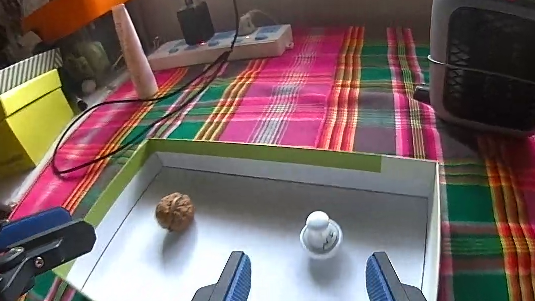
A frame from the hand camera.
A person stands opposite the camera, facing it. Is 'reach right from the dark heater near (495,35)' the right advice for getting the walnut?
Yes.

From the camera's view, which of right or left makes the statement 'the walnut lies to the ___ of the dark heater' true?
Left.

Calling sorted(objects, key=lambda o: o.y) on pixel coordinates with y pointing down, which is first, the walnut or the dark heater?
The dark heater.

